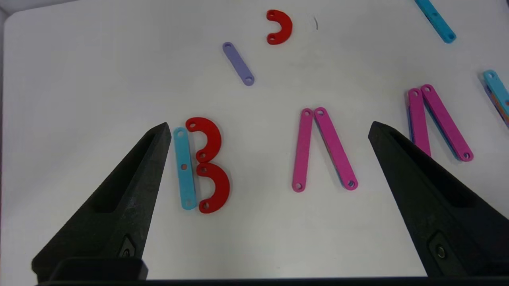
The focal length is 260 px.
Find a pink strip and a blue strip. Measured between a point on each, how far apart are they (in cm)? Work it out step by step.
Pink strip: at (333, 143), depth: about 37.7 cm
Blue strip: at (184, 167), depth: about 36.9 cm
Difference in the image plane: about 21.9 cm
Depth difference = 37.7 - 36.9 = 0.8 cm
Total distance = sqrt(difference in the image plane^2 + depth difference^2) = sqrt(21.9^2 + 0.8^2) = 21.9 cm
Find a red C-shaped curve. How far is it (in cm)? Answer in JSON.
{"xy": [276, 16], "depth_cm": 44.8}
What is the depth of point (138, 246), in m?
0.084
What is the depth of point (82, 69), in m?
0.428
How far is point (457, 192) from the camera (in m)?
0.078
